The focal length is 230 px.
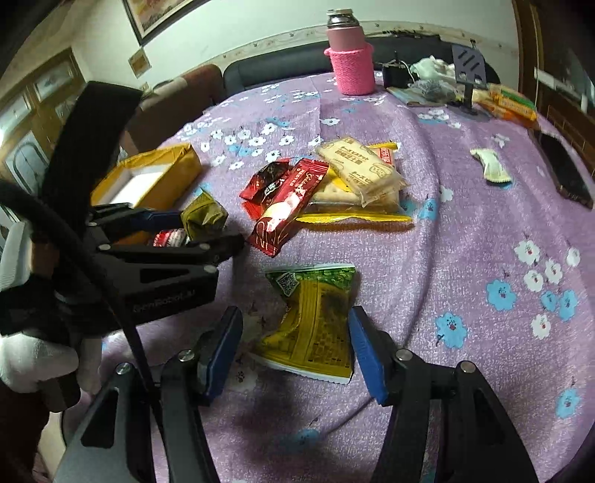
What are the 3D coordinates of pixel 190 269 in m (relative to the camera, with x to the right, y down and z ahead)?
(-0.051, 0.009, 0.104)

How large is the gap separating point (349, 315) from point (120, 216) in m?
0.165

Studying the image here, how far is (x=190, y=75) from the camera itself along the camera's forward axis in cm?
114.3

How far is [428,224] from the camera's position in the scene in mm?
135

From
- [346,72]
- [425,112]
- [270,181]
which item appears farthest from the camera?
[346,72]

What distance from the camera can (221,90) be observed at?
1.298m

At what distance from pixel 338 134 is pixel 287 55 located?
1332 millimetres

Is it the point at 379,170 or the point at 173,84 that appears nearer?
the point at 379,170

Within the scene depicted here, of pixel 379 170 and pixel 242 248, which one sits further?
pixel 242 248

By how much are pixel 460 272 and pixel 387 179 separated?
0.081 m

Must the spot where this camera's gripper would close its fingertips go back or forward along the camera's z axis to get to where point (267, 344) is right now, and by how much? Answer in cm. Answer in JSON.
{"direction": "back", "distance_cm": 2.4}

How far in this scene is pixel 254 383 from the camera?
0.112 meters

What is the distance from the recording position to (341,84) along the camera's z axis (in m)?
0.343

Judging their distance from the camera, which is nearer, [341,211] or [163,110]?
[341,211]

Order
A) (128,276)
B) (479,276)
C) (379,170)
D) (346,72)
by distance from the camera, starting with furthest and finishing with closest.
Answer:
(346,72), (379,170), (479,276), (128,276)

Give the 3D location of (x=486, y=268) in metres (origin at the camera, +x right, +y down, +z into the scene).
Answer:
(0.127, 0.012, 0.113)

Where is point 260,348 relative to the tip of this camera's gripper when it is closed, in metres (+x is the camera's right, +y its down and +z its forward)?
(-0.019, 0.012, -0.022)

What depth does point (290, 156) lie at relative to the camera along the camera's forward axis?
242mm

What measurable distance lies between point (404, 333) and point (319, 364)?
0.157ft

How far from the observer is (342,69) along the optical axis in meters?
0.309

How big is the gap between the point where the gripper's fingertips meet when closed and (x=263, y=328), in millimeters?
23

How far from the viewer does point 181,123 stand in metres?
1.207

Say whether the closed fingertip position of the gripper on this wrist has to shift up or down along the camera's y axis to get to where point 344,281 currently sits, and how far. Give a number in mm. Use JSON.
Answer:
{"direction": "up", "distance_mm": 20}

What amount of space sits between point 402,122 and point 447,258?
7.50 inches

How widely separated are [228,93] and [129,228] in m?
1.624

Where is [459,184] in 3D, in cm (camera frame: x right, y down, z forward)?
(14.7, -6.0, 16.0)

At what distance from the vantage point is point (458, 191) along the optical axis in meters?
0.157
